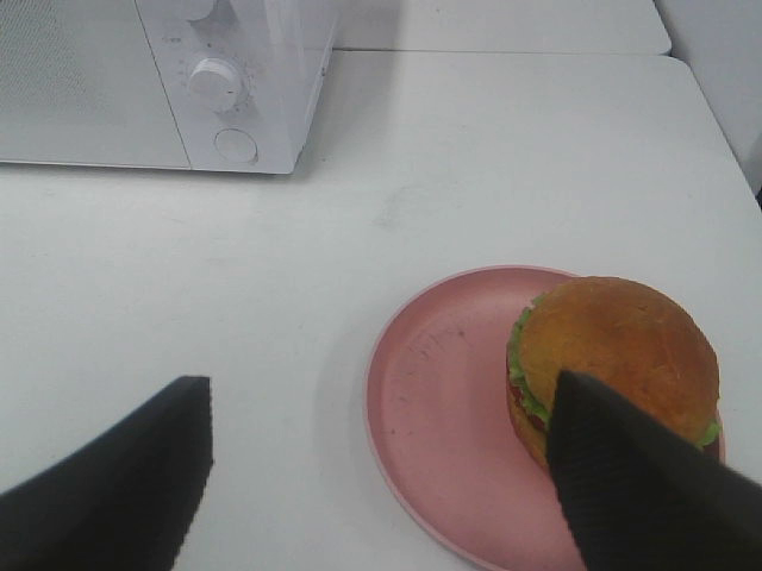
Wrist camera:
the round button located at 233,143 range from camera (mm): 508
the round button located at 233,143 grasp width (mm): 36
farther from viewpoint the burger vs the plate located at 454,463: plate
